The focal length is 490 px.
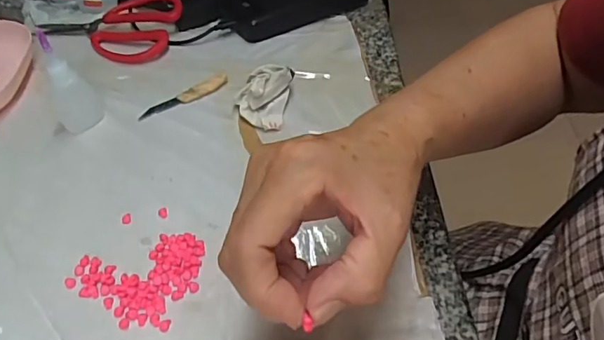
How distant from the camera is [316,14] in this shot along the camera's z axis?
1.722 ft

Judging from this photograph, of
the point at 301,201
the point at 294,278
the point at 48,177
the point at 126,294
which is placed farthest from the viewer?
the point at 48,177

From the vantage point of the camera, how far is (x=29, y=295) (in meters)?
0.31

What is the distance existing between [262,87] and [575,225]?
24.6 centimetres

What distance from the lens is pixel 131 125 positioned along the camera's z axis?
1.353 ft

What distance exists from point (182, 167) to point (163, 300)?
0.355ft

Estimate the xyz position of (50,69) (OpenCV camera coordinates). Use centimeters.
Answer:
(-19.5, -7.8, 37.0)

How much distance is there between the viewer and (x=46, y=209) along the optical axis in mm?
355

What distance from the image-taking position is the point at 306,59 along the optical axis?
1.577 ft

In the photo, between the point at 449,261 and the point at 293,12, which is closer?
the point at 449,261

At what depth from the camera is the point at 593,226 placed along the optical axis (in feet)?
0.83

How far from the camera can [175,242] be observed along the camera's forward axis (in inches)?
13.26

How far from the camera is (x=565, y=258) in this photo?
0.27 m

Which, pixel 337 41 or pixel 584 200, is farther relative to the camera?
pixel 337 41

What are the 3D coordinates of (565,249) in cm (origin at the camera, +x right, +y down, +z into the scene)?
(14.0, 4.2, 27.1)

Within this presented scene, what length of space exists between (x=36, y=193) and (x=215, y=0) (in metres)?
0.27

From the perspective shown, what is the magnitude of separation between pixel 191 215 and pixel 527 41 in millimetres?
263

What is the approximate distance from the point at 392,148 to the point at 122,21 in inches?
15.37

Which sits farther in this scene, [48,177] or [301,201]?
[48,177]

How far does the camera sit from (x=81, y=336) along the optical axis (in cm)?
29.6

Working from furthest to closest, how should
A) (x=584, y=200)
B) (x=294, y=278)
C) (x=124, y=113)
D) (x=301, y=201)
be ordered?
(x=124, y=113) > (x=584, y=200) > (x=294, y=278) > (x=301, y=201)

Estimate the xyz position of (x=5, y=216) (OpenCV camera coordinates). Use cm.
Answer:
(-21.6, 3.4, 35.1)

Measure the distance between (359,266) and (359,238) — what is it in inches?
0.53
